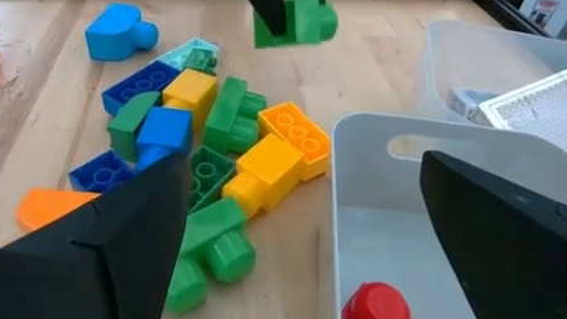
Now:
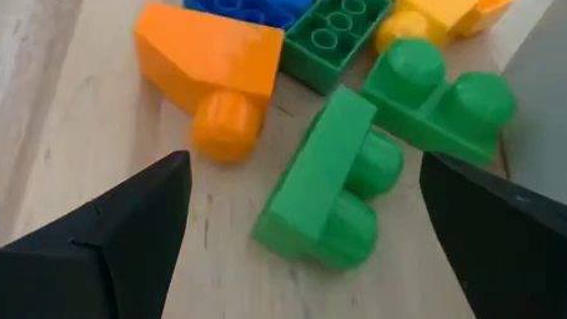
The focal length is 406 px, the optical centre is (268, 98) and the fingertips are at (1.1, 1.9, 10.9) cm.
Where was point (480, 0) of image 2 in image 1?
[304, 155]
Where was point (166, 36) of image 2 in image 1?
[39, 216]
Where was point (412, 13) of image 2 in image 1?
[246, 173]
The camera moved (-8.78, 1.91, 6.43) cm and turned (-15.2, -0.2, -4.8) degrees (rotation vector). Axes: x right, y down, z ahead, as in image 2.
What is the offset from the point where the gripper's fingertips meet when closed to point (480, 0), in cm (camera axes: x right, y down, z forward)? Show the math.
Same point in image 1: (304, 155)
Lens distortion: small
Corrected for the turn = (304, 155) rotated by (15.2, 0.2, 4.8) degrees = (305, 50)
Parallax in x = 305 − 480 = -175 px
Pixels from centre = 305 − 268 = 37 px
Depth = (focal length × move right − pixels from centre × move ahead) ÷ parallax = (406 × (-8.78) − 37 × 6.43) ÷ (-175) = (-3564.68 − 237.91) ÷ (-175) = -3802.59 ÷ (-175) = 21.7 cm
Right of the camera = (x − centre x) × depth ÷ focal length = (480 − 268) × 21.7 ÷ 406 = 11.3 cm
Down from the camera = (y − centre y) × depth ÷ focal length = (0 − 98) × 21.7 ÷ 406 = -5.2 cm
From the fingertips = (right, down, depth) − fingertips = (11.3, -5.2, 21.7) − (1.1, 1.9, 10.9) = (10.2, -7.1, 10.8) cm
Would the fingertips close on that exact spot? no
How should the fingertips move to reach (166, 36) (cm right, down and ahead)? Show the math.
Same point in image 1: (39, 216)
Lens distortion: small
Corrected for the turn = (39, 216) rotated by (15.2, 0.2, 4.8) degrees = (44, 87)
Parallax in x = 44 − 166 = -122 px
Pixels from centre = 44 − 268 = -224 px
Depth = (focal length × move right − pixels from centre × move ahead) ÷ parallax = (406 × (-8.78) − (-224) × 6.43) ÷ (-122) = (-3564.68 − (-1440.32)) ÷ (-122) = -2124.36 ÷ (-122) = 17.4 cm
Right of the camera = (x − centre x) × depth ÷ focal length = (166 − 268) × 17.4 ÷ 406 = -4.4 cm
Down from the camera = (y − centre y) × depth ÷ focal length = (36 − 98) × 17.4 ÷ 406 = -2.7 cm
From the fingertips = (right, down, depth) − fingertips = (-4.4, -2.7, 17.4) − (1.1, 1.9, 10.9) = (-5.5, -4.6, 6.5) cm
Would the fingertips close on that exact spot? no
